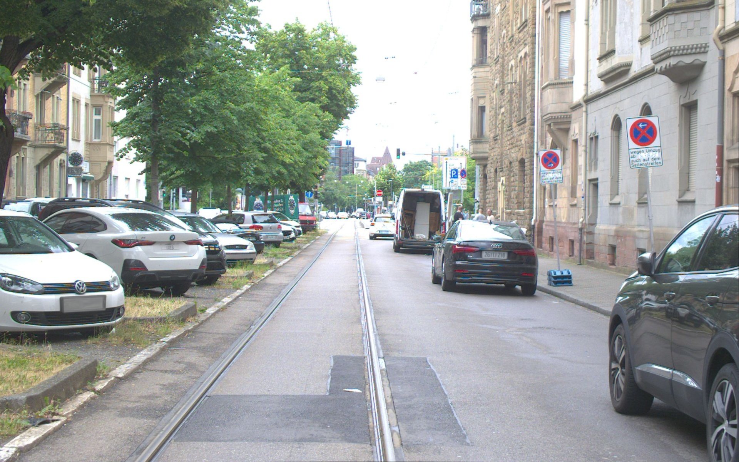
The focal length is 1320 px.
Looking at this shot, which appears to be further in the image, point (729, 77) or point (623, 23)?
point (623, 23)

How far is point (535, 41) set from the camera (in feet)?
165

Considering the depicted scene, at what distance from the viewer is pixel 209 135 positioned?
33991mm

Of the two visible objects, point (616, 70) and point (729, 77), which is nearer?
point (729, 77)

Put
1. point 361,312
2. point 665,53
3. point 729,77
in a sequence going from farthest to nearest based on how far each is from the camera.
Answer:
1. point 665,53
2. point 729,77
3. point 361,312

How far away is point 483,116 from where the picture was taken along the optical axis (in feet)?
219

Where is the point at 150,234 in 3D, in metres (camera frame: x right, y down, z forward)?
(-3.43, 0.13, 20.86)

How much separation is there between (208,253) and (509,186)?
123 ft

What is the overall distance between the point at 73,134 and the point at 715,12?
149 feet

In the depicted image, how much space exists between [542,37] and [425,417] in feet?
129

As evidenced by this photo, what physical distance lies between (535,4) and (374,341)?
38038mm

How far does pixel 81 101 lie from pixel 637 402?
64501 mm

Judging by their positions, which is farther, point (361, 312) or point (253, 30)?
point (253, 30)

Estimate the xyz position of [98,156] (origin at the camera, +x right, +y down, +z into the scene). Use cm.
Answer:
(-1547, -397, 7592)

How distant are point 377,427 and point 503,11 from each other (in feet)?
184

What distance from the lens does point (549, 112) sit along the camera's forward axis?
47.3 metres

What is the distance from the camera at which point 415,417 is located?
31.7ft

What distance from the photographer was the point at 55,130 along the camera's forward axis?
65.7 metres

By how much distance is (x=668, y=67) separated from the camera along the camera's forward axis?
87.3ft

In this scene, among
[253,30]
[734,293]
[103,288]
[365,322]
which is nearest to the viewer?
[734,293]

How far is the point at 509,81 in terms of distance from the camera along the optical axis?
192 ft

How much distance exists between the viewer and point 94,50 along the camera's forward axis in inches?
849

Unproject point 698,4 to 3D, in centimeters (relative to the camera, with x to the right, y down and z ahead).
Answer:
(625, -416, 2490)
